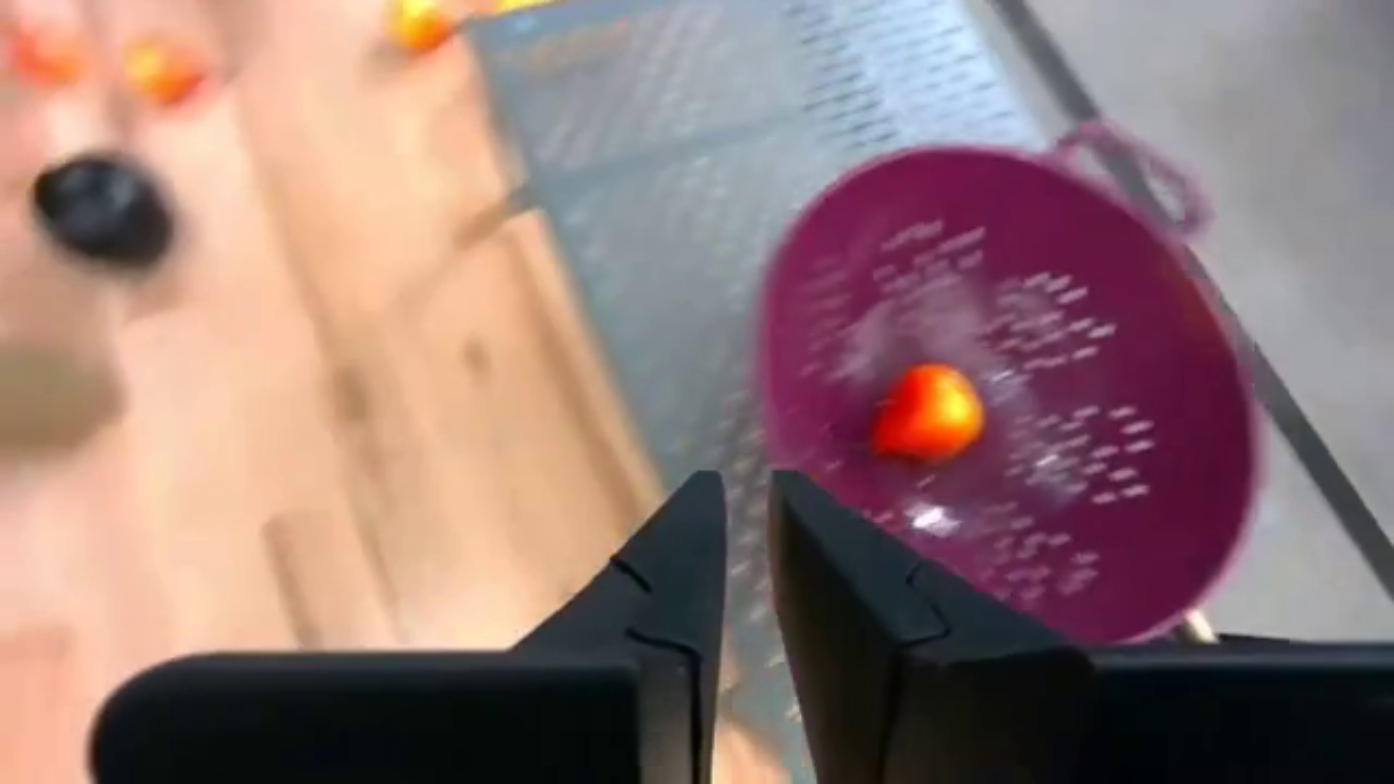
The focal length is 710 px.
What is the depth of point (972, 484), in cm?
23.2
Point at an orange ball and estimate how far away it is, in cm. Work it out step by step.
Pixel: (166, 75)
Edges: (136, 43), (188, 96)
Apparent size = sqrt((188 - 136)**2 + (96 - 43)**2) = 74 px
Physical size ~ 4.2 cm
Distance = focal length * physical size / apparent size = 710 * 4.2 / 74 = 40.3 cm
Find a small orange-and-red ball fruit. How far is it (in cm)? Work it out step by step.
Pixel: (931, 417)
Edges: (884, 406), (983, 419)
Apparent size = sqrt((983 - 884)**2 + (419 - 406)**2) = 100 px
Physical size ~ 3.2 cm
Distance = focal length * physical size / apparent size = 710 * 3.2 / 100 = 22.7 cm
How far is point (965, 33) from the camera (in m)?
0.323
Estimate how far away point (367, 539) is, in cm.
35.6
